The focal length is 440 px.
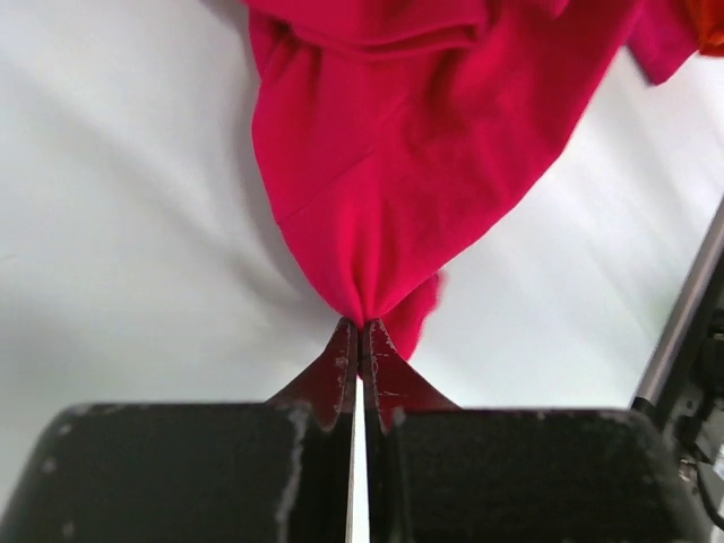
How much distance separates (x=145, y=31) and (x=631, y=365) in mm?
305

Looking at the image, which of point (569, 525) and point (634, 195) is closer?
point (569, 525)

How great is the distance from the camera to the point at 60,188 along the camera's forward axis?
0.135 m

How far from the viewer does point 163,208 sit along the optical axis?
0.149 meters

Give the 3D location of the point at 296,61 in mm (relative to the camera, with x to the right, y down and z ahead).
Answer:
(-25, -78, 160)

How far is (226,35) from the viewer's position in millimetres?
160

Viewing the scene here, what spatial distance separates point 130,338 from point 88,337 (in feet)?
0.039

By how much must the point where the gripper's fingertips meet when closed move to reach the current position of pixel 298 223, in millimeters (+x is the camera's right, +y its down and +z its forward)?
(-22, -36, 6)

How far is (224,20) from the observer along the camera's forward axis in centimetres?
16.0

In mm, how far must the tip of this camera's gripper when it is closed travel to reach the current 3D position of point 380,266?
24

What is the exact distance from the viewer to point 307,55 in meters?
0.162

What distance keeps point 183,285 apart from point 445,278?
0.113 meters

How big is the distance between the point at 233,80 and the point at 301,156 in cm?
3.8

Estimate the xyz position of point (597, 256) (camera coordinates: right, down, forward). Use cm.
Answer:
(13.7, -1.1, 26.0)

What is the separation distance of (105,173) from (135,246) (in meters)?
0.025

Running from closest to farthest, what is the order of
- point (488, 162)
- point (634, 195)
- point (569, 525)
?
point (569, 525) → point (488, 162) → point (634, 195)

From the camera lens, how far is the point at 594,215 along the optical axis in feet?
0.849

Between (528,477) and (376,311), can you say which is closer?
(528,477)

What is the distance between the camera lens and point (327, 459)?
46 mm

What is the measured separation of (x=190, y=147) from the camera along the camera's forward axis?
0.154 m

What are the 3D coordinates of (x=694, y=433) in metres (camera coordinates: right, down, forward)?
(0.216, 0.104, 0.287)

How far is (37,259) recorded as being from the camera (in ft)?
0.434

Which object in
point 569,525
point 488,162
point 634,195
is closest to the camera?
point 569,525

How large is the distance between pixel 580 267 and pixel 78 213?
0.243 meters

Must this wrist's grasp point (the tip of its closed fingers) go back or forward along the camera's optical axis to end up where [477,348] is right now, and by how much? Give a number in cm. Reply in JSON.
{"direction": "forward", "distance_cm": 6.5}

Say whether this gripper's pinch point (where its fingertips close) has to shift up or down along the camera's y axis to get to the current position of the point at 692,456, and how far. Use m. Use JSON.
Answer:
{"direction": "down", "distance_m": 0.101}

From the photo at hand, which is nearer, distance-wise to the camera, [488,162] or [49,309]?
[49,309]
